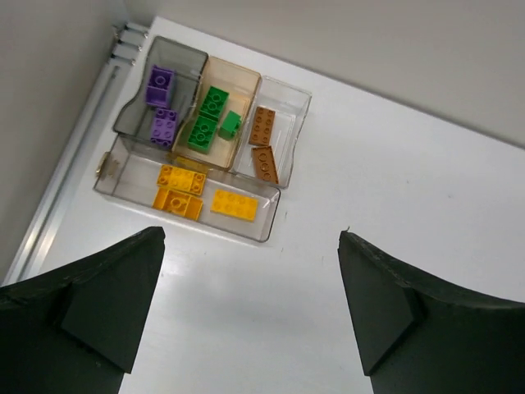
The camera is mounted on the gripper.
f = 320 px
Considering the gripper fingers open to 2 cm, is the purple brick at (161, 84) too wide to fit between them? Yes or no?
Yes.
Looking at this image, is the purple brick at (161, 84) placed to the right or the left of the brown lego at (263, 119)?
left
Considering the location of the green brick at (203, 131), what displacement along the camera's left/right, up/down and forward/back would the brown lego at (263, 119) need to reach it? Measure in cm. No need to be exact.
left: 9, then down: 3, then back: 3
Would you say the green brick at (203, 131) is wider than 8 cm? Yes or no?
No.
